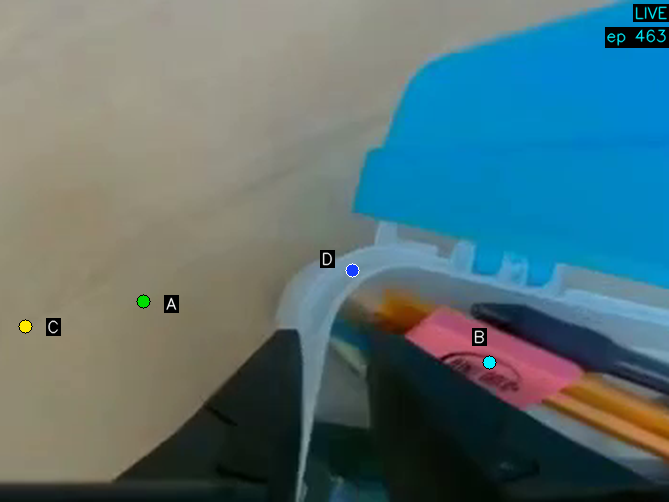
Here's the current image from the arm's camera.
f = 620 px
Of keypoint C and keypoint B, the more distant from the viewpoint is keypoint B.
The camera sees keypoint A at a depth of 13.1 centimetres.
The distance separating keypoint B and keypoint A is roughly 8.0 centimetres.
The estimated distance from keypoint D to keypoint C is 7.3 centimetres.
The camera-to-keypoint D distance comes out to 14.7 centimetres.
